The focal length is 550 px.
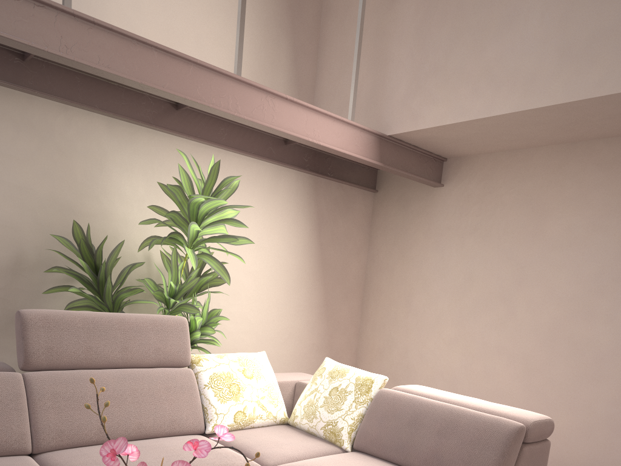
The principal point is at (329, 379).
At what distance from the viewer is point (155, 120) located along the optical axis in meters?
3.40

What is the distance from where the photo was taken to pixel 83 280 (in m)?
2.95

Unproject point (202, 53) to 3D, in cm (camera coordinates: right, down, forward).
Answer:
(-84, -216, 364)

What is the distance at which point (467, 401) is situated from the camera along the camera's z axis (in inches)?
101

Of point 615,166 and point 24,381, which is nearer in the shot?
point 24,381

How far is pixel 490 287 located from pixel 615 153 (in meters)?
1.12

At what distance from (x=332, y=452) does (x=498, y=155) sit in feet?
8.51

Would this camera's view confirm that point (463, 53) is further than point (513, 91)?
Yes

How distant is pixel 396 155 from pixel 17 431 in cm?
301

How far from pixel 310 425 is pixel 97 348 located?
1.10 meters

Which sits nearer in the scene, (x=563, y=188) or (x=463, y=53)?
(x=463, y=53)

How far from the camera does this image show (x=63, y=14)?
2.37 meters

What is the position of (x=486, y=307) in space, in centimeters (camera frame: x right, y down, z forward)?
(115, -53, 402)

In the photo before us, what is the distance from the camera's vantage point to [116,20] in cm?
325

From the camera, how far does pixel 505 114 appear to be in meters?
3.14

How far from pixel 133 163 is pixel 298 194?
4.28 feet

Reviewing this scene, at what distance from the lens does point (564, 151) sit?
3.56m

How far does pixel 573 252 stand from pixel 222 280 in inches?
89.1

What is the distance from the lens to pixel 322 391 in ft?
9.64

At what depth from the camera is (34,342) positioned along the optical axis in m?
2.32

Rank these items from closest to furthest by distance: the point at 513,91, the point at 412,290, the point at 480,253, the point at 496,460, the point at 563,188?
1. the point at 496,460
2. the point at 513,91
3. the point at 563,188
4. the point at 480,253
5. the point at 412,290

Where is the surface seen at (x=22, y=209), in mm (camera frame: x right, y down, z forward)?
(-1684, -934, 3016)

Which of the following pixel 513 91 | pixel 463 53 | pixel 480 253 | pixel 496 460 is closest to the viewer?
pixel 496 460
